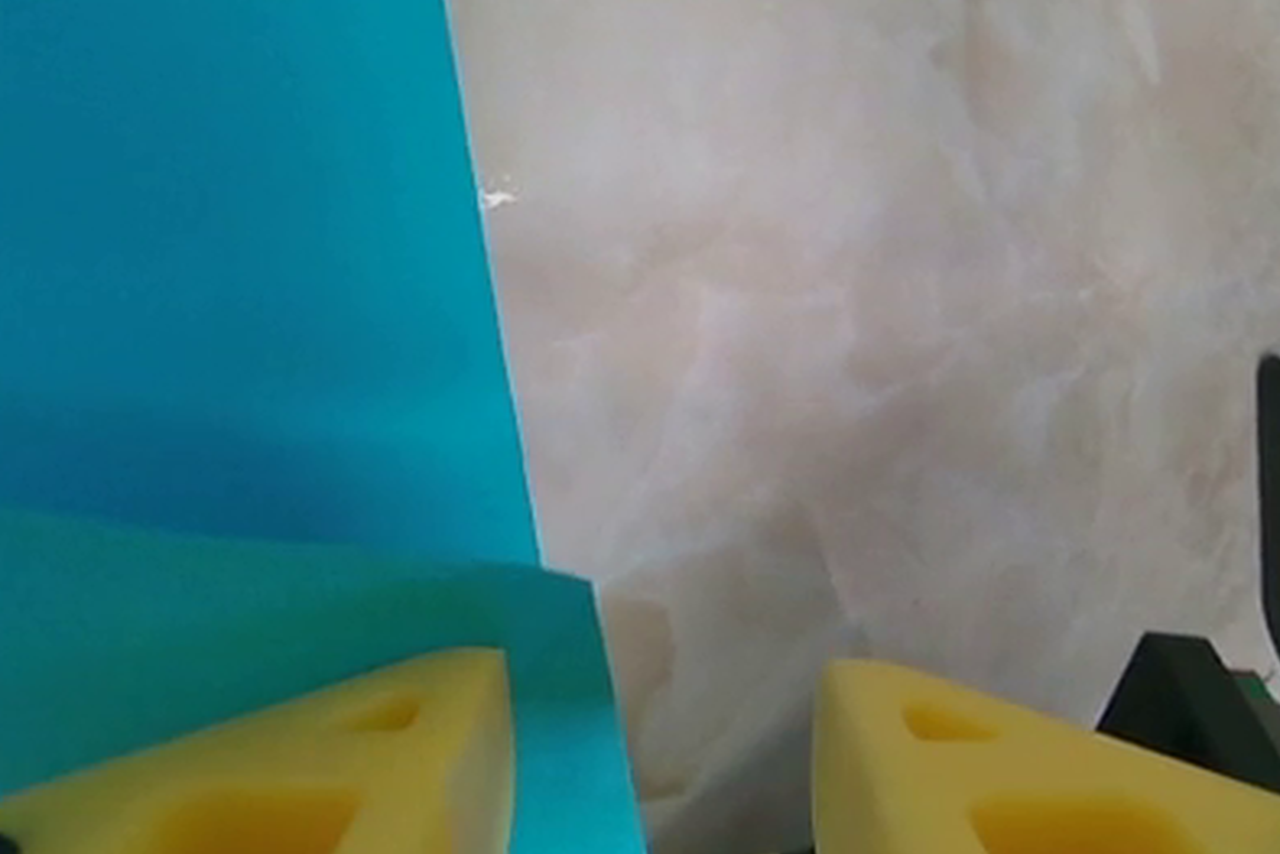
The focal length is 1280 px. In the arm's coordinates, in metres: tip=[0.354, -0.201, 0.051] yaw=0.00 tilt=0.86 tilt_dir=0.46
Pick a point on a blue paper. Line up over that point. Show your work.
Blue paper: at (63, 196)
Going straight down, the gripper lands at: (587, 676)
Error right in the image ≈ -0.028 m
Error up in the image ≈ 0.037 m
Image right, in the arm's axes = (cos(yaw), sin(yaw)) = (cos(0.00), sin(0.00)) = (1.000, 0.000)
Image up, in the arm's axes = (-sin(yaw), cos(yaw)) = (0.000, 1.000)
Move = error right · image right + error up · image up = -0.028 · (1.000, 0.000) + 0.037 · (0.000, 1.000) = (-0.028, 0.037) m
Goal = tip + move = (0.354, -0.201) + (-0.028, 0.037) = (0.326, -0.164) m
Length of the move = √((-0.028)² + 0.037²) = 0.046 m
Lined up already (within 0.02 m)? 0.046 ≥ 0.02, so no
